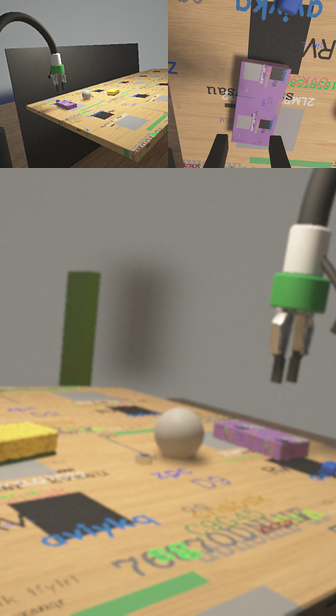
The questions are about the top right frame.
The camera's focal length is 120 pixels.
distance from camera to the point at (x=263, y=160) (cm) ... 25.7
the box at (x=258, y=100) depth from viewpoint (cm) ... 17.6
which farther the point at (x=232, y=124) vs the point at (x=285, y=3) ... point at (x=232, y=124)
camera-to-point at (x=208, y=31) distance (cm) ... 16.6
viewer distance to the point at (x=329, y=128) (cm) ... 22.4
